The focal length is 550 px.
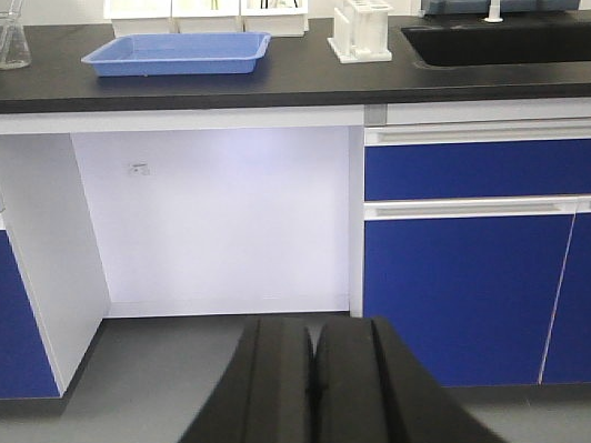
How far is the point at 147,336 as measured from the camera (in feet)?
5.07

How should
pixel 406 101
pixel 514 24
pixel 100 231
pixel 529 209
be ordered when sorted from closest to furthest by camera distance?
pixel 406 101 < pixel 529 209 < pixel 514 24 < pixel 100 231

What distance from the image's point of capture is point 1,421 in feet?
4.30

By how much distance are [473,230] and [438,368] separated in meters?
0.34

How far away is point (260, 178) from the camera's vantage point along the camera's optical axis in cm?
137.3

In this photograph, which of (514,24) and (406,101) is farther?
(514,24)

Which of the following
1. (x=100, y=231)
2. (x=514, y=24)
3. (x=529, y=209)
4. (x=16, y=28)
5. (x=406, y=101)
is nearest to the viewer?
(x=406, y=101)

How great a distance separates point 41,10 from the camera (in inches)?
61.32

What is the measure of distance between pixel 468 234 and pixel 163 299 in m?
0.89

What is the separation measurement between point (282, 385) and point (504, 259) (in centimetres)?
104.0

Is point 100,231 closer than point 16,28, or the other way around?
point 16,28

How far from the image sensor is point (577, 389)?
4.204ft

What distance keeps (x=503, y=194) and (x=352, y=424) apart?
97.8 centimetres

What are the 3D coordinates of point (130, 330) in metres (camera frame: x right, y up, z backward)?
(-0.462, -0.305, -1.573)

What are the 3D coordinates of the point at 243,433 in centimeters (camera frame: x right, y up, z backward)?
(-0.7, -3.0, -7.9)

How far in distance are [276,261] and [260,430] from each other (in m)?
1.41

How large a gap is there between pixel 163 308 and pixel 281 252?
1.259ft

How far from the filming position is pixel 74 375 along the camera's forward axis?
1409 mm

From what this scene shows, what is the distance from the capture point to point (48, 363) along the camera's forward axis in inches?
48.03

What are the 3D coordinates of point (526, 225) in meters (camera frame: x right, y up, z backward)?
(0.429, -0.008, -1.014)

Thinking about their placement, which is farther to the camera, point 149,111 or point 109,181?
point 109,181

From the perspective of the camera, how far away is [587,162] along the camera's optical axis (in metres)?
0.95

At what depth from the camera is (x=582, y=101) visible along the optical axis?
2.929 feet
